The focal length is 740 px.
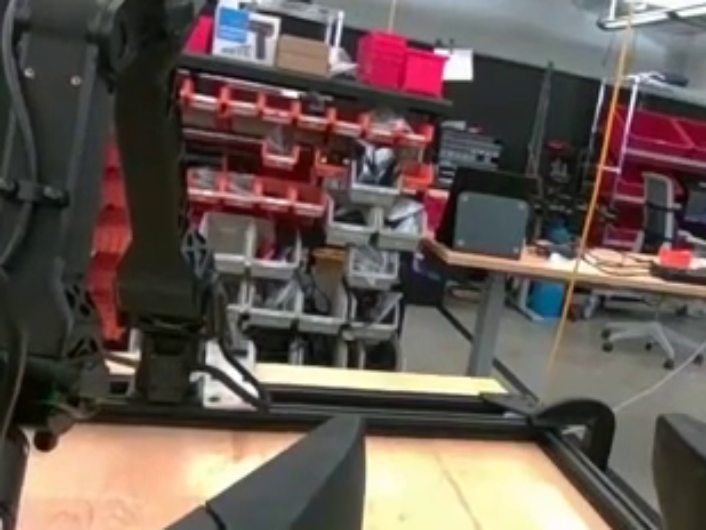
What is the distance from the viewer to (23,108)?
1.321 feet

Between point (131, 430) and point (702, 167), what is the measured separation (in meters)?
4.747

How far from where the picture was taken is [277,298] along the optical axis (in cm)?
232.2

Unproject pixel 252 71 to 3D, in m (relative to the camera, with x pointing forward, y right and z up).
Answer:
(2.197, -0.277, 0.549)

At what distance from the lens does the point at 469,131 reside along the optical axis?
494.6cm

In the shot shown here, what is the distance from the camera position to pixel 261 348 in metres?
2.367

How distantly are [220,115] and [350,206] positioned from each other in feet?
1.518

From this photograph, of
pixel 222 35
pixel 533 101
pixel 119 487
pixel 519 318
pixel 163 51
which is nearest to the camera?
pixel 163 51

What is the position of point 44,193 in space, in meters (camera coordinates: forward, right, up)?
(0.393, -0.153, 0.035)

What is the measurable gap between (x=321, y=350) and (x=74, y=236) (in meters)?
2.011

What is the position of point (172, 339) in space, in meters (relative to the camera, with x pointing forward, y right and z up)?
(0.671, -0.157, -0.067)

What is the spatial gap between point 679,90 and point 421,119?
361.2 centimetres

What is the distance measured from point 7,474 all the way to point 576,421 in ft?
1.805

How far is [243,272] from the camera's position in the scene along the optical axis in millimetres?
2266

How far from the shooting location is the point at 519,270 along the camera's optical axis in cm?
228.0

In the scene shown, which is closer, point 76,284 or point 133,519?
point 76,284

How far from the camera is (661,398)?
3386 millimetres

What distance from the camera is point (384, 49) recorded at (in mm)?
2277

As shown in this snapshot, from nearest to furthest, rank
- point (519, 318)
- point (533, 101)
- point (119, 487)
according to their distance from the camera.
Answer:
point (119, 487) < point (519, 318) < point (533, 101)

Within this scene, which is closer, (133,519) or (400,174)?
(133,519)

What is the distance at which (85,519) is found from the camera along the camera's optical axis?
20.15 inches

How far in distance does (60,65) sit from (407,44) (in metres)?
2.023
